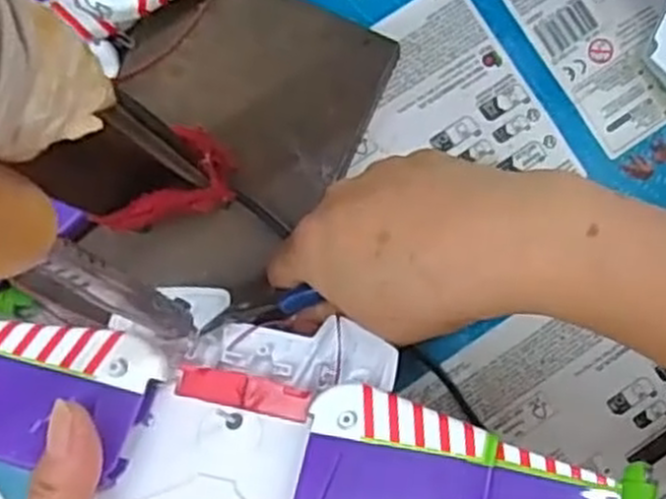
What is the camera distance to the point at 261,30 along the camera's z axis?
1.156ft

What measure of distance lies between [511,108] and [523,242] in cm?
12.6

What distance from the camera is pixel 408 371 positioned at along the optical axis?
346 mm

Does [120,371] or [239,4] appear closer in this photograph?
[120,371]

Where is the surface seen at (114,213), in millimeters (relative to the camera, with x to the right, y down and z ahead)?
(-77, -12, 311)

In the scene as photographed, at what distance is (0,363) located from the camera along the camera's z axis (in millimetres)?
298

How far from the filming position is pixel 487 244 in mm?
251

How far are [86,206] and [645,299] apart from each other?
0.197 m

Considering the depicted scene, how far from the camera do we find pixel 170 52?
0.353m

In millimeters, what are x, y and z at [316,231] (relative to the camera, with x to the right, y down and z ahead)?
(-4, -6, 287)

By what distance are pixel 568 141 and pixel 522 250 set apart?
0.124 m

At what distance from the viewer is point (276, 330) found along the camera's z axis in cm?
31.4

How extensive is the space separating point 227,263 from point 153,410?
2.90 inches

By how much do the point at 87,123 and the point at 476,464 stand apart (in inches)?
6.50

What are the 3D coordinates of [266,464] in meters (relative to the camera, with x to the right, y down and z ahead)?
(-0.022, 0.076, 0.285)

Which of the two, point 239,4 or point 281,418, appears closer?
point 281,418

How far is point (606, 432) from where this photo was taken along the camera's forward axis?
0.334m

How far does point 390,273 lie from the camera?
27.0 cm

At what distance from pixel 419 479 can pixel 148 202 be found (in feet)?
0.472

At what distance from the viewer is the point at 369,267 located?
0.900ft
